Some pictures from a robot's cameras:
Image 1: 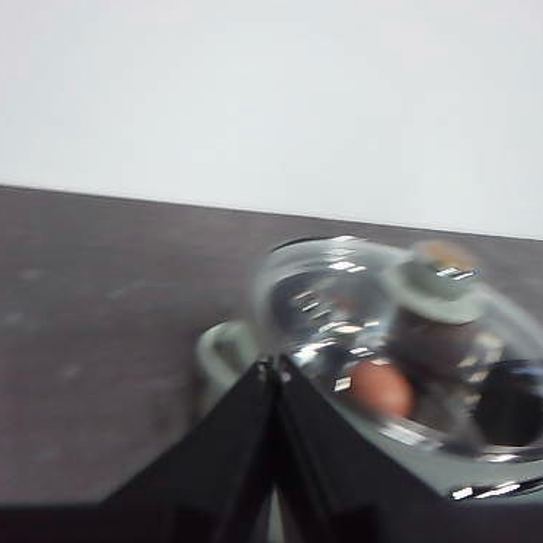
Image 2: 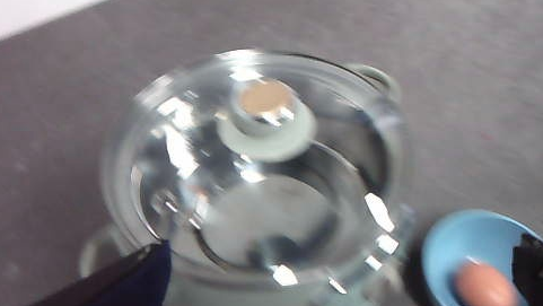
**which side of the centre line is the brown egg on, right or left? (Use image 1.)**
right

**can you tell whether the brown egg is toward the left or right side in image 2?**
right

